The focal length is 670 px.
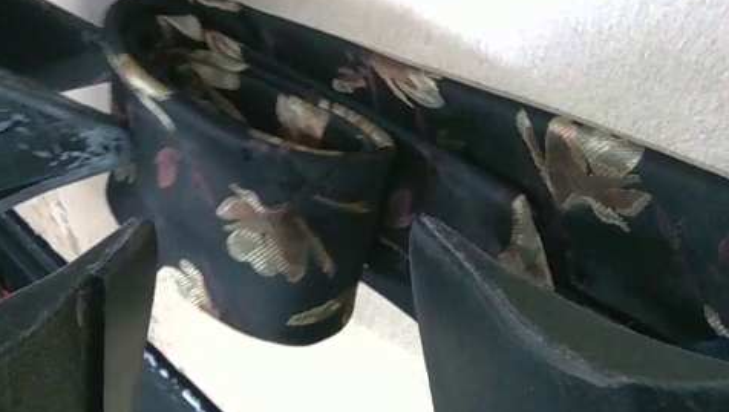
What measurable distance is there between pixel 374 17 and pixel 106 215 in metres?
0.20

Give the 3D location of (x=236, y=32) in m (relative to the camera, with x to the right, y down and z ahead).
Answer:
(-0.039, -0.053, 0.197)

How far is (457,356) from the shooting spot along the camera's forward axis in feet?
0.36

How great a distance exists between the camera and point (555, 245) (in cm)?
15.8

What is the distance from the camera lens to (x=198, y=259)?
17.3 centimetres

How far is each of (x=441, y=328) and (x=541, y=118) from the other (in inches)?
2.22

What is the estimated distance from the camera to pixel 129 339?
0.12 m

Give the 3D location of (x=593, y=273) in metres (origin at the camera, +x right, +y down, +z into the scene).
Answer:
(0.050, 0.015, 0.154)

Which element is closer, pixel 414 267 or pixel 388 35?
pixel 414 267

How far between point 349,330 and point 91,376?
13.4 cm

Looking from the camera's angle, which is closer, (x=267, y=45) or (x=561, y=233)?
(x=561, y=233)

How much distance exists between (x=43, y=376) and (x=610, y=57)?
0.12 meters

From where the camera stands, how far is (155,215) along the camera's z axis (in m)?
0.18

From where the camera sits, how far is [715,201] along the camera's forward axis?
5.18 inches

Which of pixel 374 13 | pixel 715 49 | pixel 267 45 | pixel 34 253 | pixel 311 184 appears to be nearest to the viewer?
pixel 715 49

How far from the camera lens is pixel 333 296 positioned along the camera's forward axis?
6.83 inches

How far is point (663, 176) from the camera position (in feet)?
0.45

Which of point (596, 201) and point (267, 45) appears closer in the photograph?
point (596, 201)

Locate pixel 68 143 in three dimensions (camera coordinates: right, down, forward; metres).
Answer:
(-0.083, -0.018, 0.179)

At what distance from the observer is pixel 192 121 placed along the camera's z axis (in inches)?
6.23

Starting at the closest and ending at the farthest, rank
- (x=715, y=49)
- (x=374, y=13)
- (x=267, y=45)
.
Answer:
(x=715, y=49), (x=374, y=13), (x=267, y=45)

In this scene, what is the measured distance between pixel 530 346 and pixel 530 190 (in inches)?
3.21
